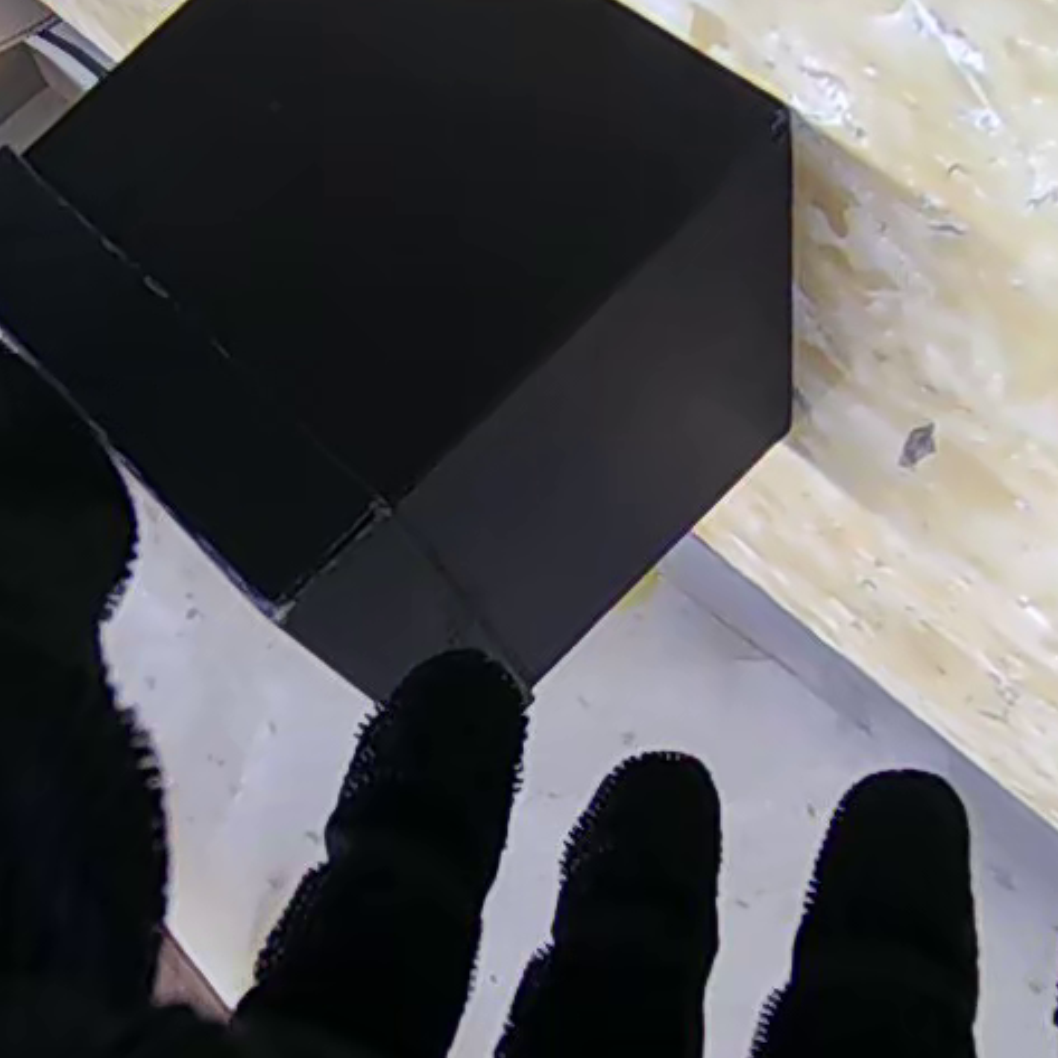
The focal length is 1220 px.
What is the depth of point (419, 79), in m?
0.279
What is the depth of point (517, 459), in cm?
26.9
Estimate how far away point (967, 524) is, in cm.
34.4
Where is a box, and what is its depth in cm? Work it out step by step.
Position in the image: (419, 260)
Edge pixels: (166, 509), (676, 40)
Size in pixels = sqrt((676 - 166)**2 + (509 - 40)**2) = 693 px
Actual size ~ 15.0 cm
Depth = focal length * actual size / size in pixels = 1220 * 15.0 / 693 = 26.4 cm
